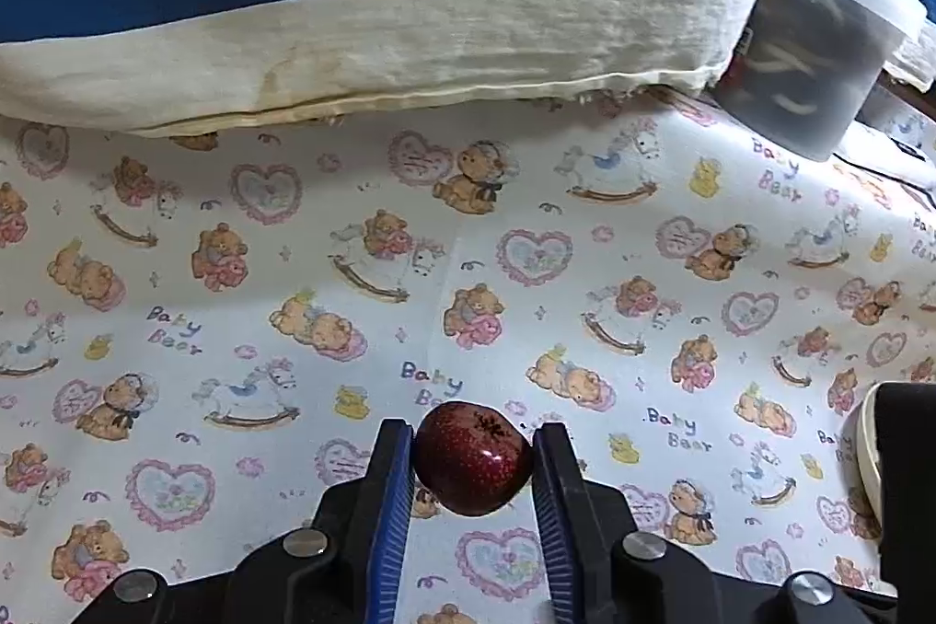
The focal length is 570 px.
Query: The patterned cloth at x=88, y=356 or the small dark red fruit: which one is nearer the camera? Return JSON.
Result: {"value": "small dark red fruit"}
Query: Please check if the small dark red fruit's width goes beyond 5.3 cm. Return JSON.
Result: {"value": false}
